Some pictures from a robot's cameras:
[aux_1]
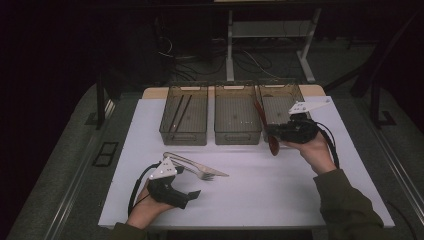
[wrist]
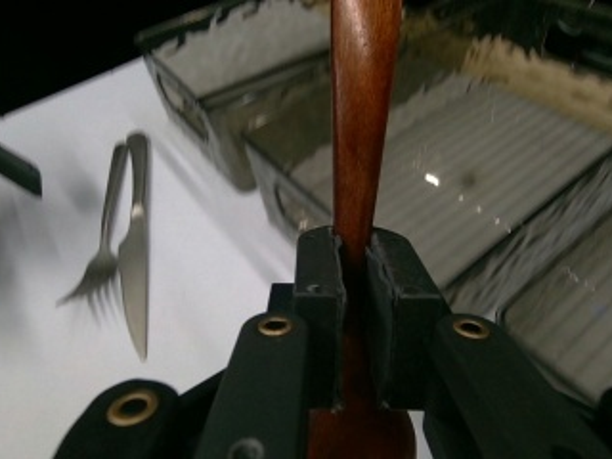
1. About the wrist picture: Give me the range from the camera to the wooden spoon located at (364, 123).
~8.3 centimeters
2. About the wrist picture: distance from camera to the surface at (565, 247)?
~24.0 centimeters
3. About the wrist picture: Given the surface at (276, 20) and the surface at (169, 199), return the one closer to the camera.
the surface at (169, 199)
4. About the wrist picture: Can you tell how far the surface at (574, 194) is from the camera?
~18.9 centimeters
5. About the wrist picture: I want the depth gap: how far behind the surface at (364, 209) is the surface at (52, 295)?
~19.5 centimeters
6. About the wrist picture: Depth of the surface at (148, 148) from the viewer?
~37.8 centimeters
